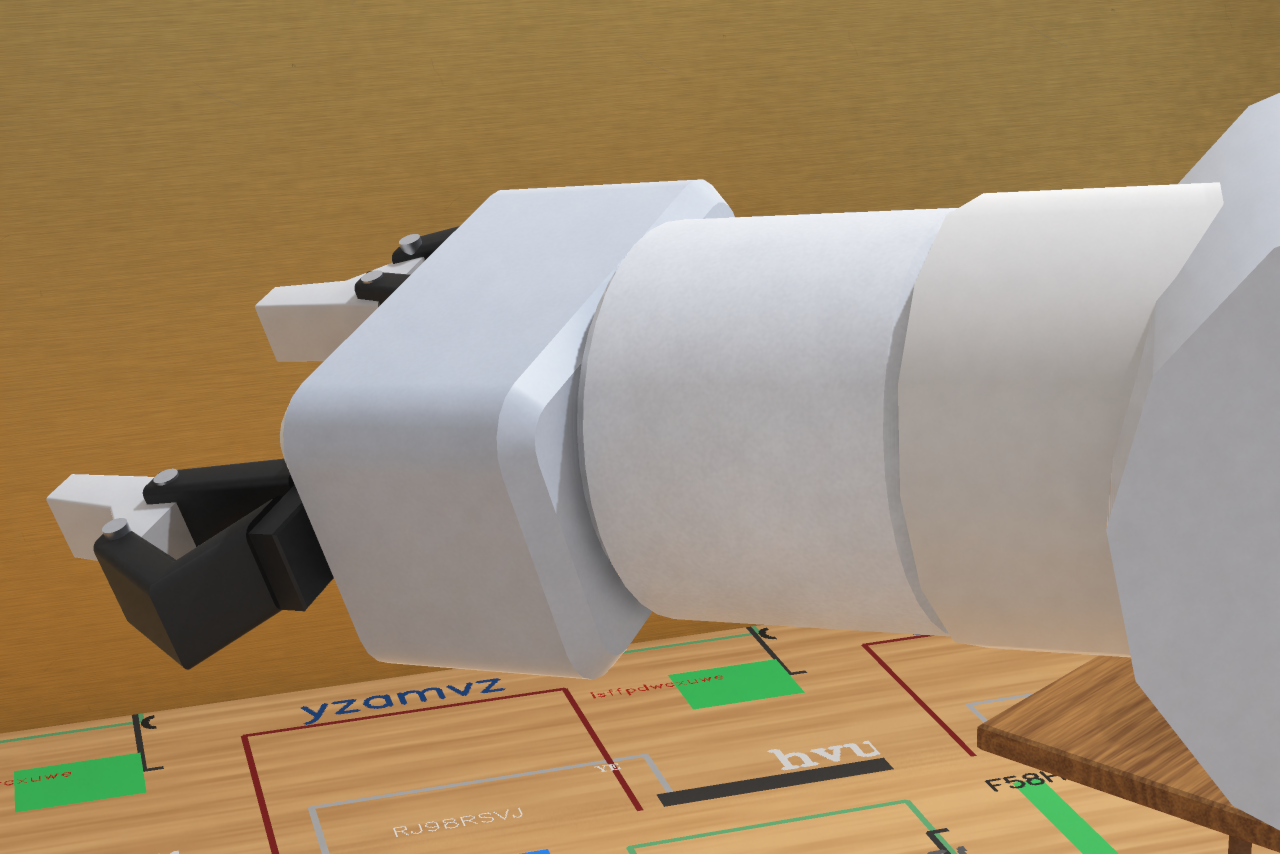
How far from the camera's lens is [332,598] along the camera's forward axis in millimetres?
857

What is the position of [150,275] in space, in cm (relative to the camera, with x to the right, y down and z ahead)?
(-18.1, -5.6, 80.0)

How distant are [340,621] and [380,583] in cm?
51.0

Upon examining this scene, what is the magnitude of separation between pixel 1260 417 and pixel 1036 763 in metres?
0.334

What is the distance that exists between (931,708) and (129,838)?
0.303 m

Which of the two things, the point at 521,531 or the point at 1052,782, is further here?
the point at 1052,782

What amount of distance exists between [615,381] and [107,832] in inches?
18.95

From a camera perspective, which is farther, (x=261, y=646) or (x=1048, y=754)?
(x=261, y=646)

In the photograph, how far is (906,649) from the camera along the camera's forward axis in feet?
2.909

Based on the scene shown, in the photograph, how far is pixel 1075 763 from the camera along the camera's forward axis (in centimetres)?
57.1

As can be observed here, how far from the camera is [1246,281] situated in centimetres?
25.6

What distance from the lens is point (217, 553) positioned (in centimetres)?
35.7

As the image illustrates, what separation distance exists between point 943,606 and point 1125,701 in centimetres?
29.9

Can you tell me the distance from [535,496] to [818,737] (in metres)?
0.495

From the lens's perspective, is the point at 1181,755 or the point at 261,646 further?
the point at 261,646

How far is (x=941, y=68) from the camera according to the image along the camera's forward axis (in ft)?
2.838

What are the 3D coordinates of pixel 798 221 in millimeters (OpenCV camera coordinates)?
(25, -33, 345)

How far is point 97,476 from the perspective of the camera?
39.6cm

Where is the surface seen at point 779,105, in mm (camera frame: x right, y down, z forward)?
(55, -127, 850)

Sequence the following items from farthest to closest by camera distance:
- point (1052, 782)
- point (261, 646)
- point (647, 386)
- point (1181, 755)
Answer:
1. point (261, 646)
2. point (1052, 782)
3. point (1181, 755)
4. point (647, 386)

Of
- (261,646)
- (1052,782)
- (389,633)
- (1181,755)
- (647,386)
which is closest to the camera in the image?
(647,386)

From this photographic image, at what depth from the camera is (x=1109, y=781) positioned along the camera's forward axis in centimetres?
56.5

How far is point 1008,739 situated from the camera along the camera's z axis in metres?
0.585
